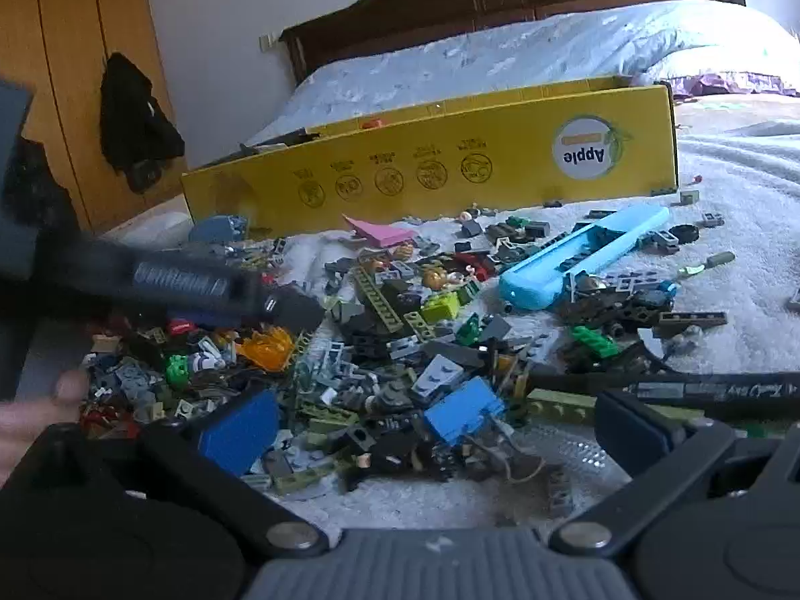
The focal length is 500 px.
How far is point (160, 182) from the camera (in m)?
2.473
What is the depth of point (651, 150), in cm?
38.9
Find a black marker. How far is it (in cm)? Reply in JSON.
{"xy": [714, 384], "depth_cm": 15.2}
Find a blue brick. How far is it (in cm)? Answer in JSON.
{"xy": [465, 415], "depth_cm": 17.3}
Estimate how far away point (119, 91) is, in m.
2.104
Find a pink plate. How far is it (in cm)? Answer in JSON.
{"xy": [377, 232], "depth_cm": 39.7}
